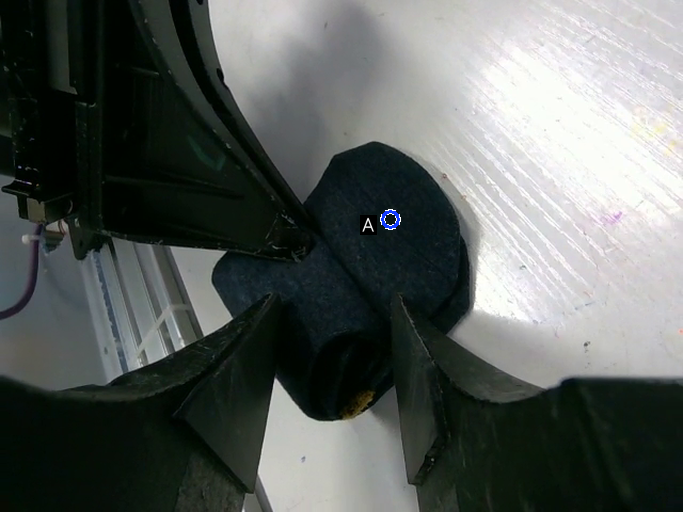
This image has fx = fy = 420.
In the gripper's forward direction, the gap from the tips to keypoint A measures 0.030 meters.
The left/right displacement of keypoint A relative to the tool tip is 0.020 meters right.
